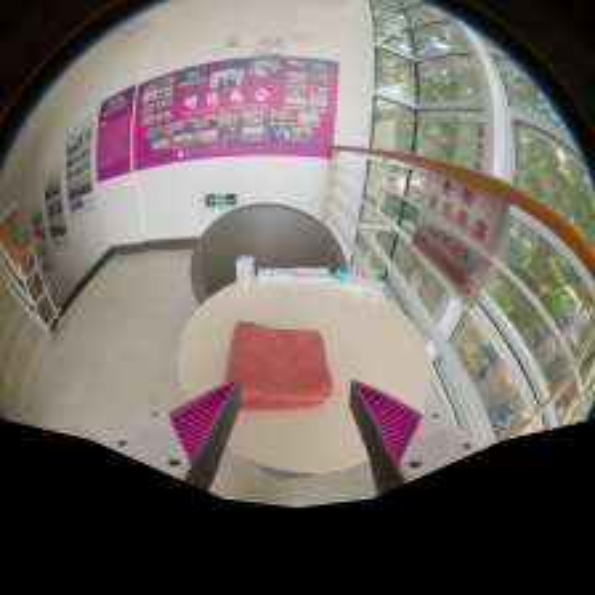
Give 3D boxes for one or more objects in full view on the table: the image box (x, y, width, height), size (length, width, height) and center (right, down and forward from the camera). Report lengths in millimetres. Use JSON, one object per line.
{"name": "red folded towel", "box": [226, 321, 109, 91], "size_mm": [187, 179, 46], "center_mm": [-39, 129, 433]}

